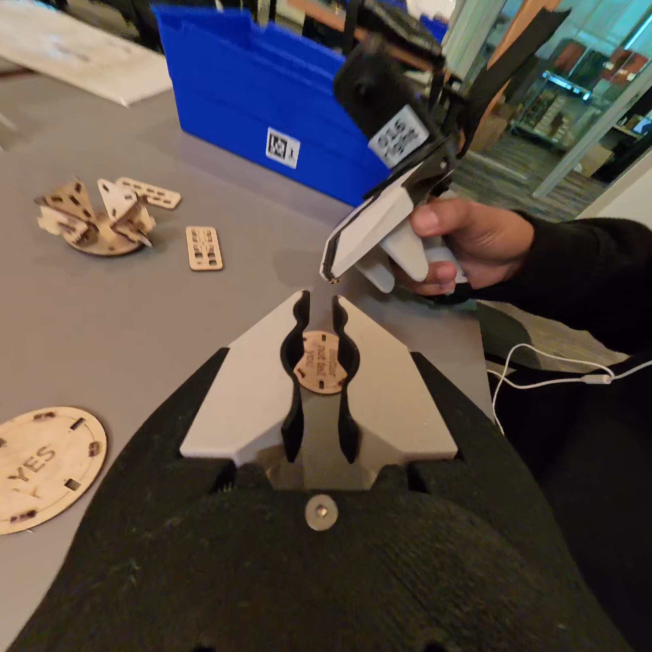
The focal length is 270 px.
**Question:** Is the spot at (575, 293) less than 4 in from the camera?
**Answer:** Nope

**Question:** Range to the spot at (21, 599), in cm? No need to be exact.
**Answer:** Around 11 cm

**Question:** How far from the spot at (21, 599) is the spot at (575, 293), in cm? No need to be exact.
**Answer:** Around 38 cm

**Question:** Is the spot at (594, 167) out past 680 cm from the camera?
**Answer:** Nope

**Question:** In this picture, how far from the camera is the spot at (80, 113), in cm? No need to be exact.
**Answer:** Around 31 cm

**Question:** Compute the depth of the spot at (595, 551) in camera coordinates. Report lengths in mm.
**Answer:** Around 135 mm

